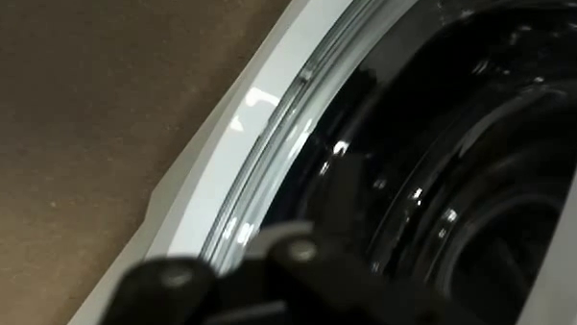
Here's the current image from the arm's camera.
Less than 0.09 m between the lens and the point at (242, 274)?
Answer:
No
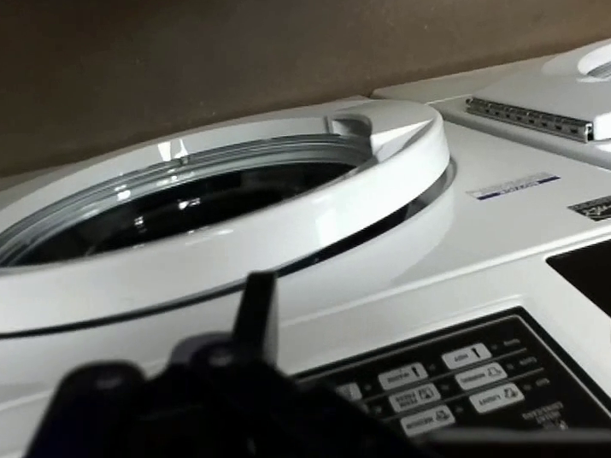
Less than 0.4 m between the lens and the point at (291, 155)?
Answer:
No
